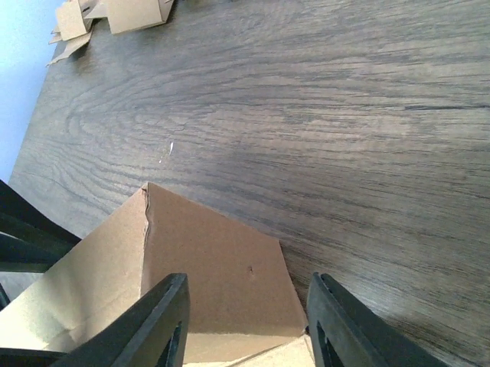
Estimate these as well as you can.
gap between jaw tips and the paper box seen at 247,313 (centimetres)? 3.2 cm
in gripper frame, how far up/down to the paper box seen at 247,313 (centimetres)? 2.8 cm down
